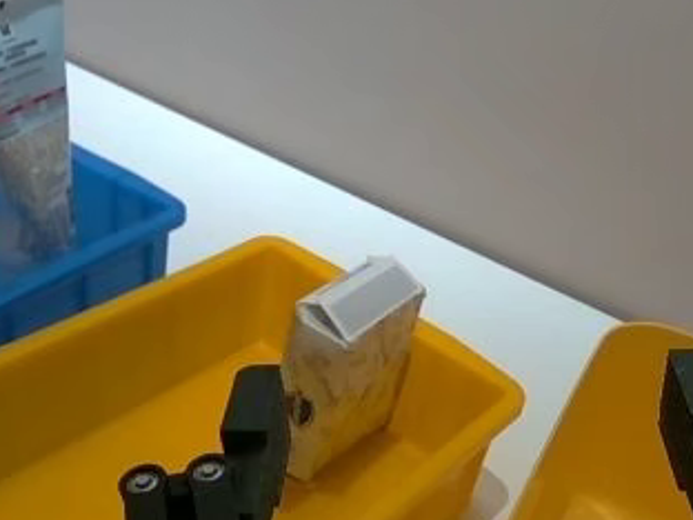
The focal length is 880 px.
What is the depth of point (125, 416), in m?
0.45
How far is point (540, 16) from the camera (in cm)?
55.7
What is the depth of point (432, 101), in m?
0.62
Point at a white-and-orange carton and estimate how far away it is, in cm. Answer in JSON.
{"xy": [345, 345], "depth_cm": 37.5}
